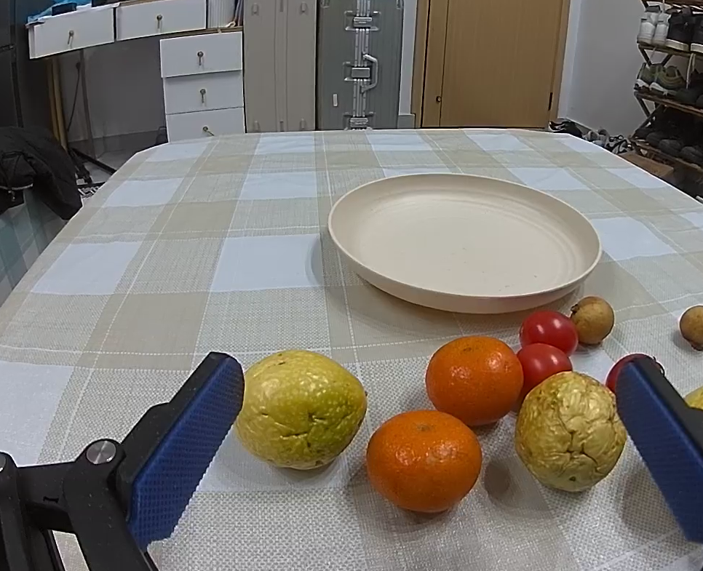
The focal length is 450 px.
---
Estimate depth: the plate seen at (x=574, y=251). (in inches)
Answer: 14 in
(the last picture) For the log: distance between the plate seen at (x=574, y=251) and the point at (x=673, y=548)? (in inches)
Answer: 11 in
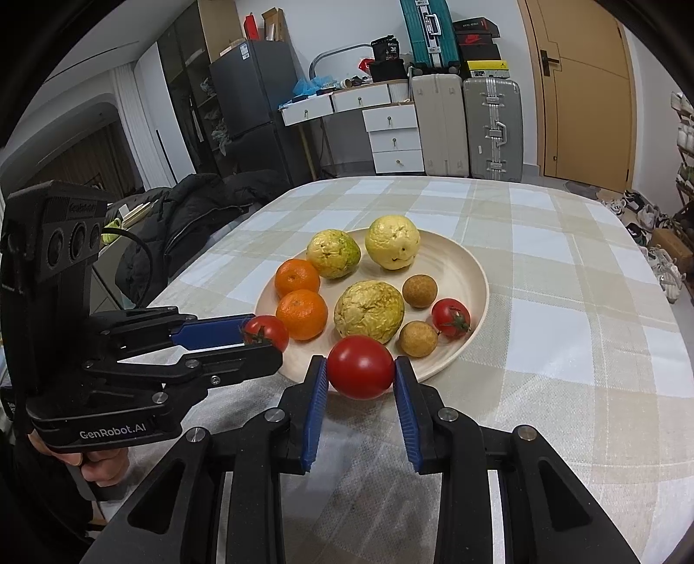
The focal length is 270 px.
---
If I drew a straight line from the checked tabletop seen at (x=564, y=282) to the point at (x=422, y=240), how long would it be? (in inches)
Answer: 7 in
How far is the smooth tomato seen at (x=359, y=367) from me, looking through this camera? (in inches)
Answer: 4 in
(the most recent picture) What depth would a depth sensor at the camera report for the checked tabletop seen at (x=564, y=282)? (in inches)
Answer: 9 in
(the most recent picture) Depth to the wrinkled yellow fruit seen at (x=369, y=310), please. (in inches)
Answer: 7 in
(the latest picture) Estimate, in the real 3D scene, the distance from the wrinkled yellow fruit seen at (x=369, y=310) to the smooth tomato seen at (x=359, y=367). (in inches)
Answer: 3 in
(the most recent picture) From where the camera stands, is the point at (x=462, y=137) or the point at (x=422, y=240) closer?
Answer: The point at (x=422, y=240)
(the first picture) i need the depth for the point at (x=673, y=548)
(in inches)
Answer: 6 in
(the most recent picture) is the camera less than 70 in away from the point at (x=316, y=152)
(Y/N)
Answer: N
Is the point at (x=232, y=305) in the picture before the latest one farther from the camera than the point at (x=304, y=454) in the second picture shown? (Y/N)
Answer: Y
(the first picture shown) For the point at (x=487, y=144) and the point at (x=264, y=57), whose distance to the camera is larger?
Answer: The point at (x=264, y=57)
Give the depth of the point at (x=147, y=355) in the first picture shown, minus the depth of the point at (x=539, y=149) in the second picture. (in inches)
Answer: -77 in
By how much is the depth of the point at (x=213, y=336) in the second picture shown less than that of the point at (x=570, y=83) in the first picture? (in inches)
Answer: 121 in
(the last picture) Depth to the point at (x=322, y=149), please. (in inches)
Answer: 118 in
